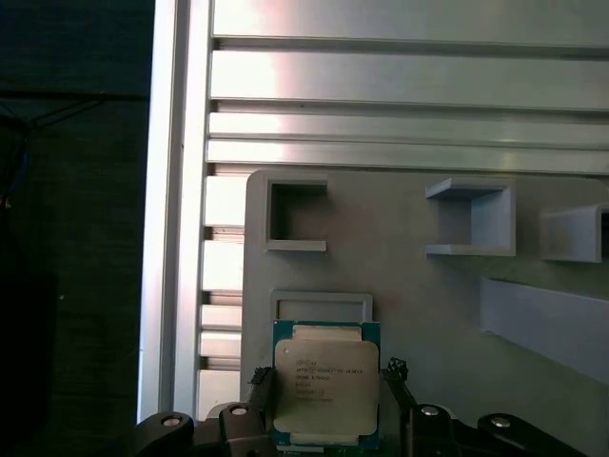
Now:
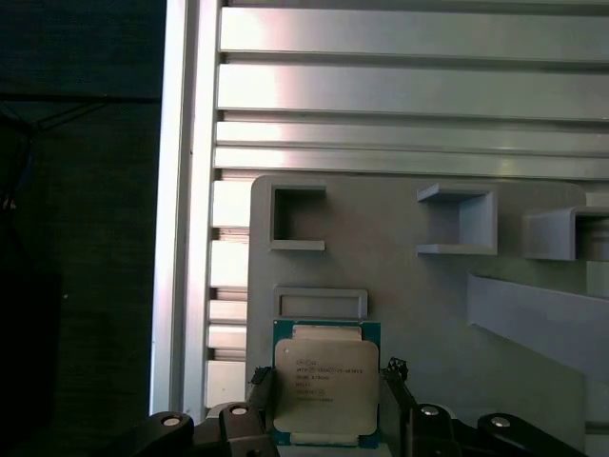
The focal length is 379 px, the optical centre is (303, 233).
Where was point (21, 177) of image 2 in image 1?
[15, 176]
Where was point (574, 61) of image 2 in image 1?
[594, 46]
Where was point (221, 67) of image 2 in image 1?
[214, 53]
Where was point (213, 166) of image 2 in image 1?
[206, 160]
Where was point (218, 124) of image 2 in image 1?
[211, 115]
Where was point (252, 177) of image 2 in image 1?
[248, 172]
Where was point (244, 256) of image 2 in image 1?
[238, 257]
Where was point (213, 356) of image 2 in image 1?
[205, 365]
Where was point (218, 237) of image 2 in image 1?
[211, 237]
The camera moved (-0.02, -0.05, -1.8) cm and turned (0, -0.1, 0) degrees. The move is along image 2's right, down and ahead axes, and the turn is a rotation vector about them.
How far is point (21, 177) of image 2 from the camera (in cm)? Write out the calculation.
In image 1: (15, 176)
Lens distortion: small
With the camera's turn undone = (15, 176) rotated by (0, 0.1, 0) degrees = (16, 176)
Parallax in x = 16 - 21 = -5 px, too small to triangulate
Estimated depth ≈ 106.2 cm
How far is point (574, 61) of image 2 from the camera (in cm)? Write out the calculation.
In image 1: (594, 46)
Lens distortion: small
With the camera's turn undone = (594, 46) rotated by (0, 0.1, 0) degrees = (595, 46)
Parallax in x = 595 - 574 = 21 px
Pixels from centre = 595 - 303 = 292 px
Depth = (focal length × move right - pixels from centre × move ahead) / parallax = (379 × (-0.02) - 292 × (-1.8)) / 21 = (-7.58 - (-525.6)) / 21 = 518.02 / 21 = 24.7 cm
